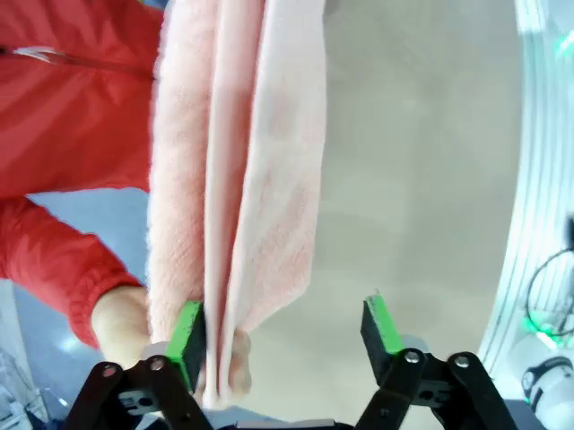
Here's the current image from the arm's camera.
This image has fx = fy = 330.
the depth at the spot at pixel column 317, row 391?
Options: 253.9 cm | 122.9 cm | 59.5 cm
59.5 cm
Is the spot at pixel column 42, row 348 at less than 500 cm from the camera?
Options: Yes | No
Yes
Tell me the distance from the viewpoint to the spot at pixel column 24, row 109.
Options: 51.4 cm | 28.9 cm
28.9 cm
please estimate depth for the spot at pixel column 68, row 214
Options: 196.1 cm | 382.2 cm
196.1 cm
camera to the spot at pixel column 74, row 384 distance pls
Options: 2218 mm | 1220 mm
2218 mm
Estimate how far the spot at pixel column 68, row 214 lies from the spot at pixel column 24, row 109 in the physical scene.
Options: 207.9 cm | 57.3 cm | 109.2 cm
207.9 cm
